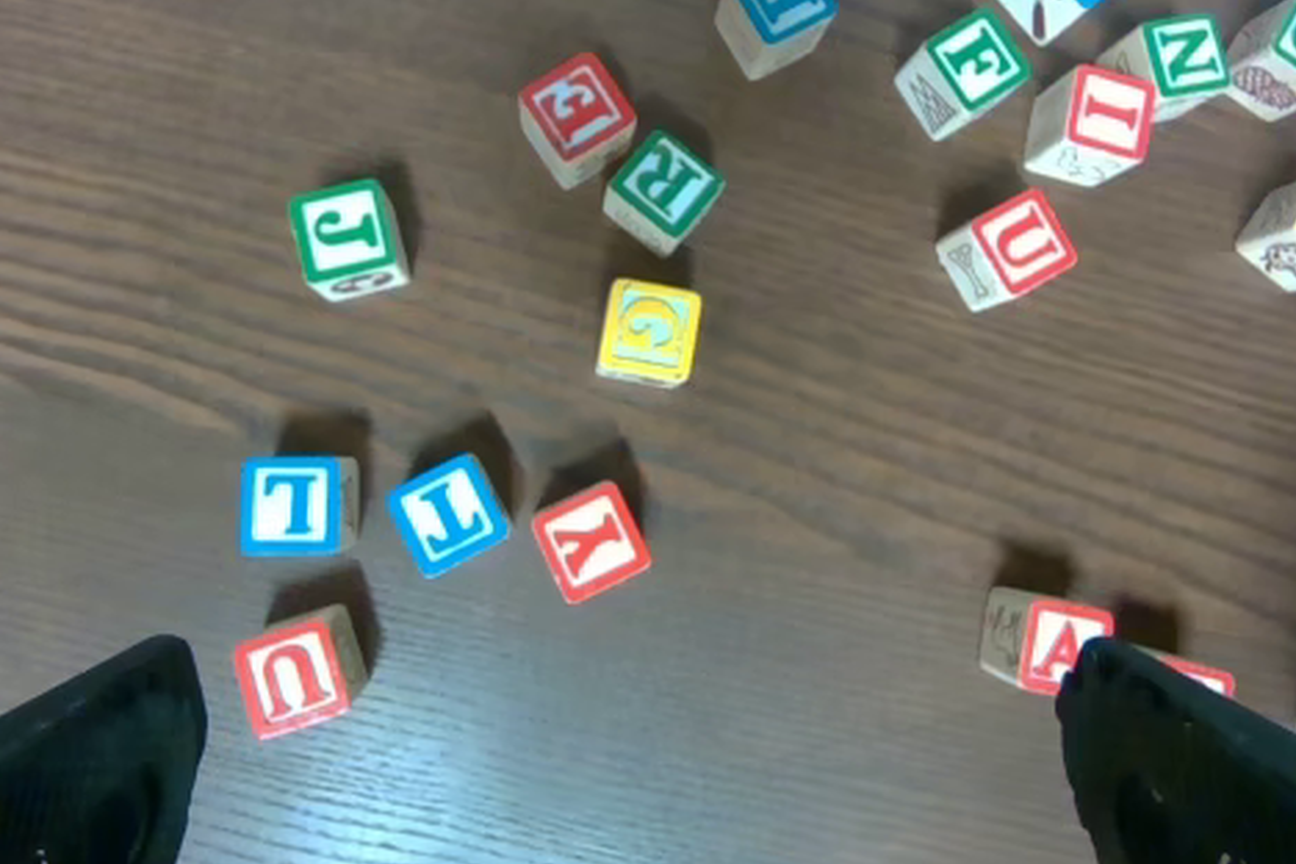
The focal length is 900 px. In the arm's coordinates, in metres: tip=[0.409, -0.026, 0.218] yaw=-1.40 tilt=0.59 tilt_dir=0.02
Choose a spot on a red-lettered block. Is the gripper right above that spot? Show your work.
Red-lettered block: at (591, 538)
Where the gripper would land: (558, 555)
Offset right in the picture ≈ 0.010 m
Offset up in the picture ≈ 0.005 m
Picture right, in the arm's axes = (cos(yaw), sin(yaw)) = (cos(-1.40), sin(-1.40)) = (0.170, -0.985)
Picture up, in the arm's axes = (-sin(yaw), cos(yaw)) = (0.985, 0.170)
Move = offset right * picture right + offset up * picture up = 0.010 * (0.170, -0.985) + 0.005 * (0.985, 0.170) = (0.007, -0.009) m
New position = tip + move = (0.409, -0.026) + (0.007, -0.009) = (0.416, -0.035) m
Distance to move = sqrt(0.007^2 + (-0.009)^2) = 0.011 m
Lined up (within 0.02 m)? 0.011 < 0.02, so yes
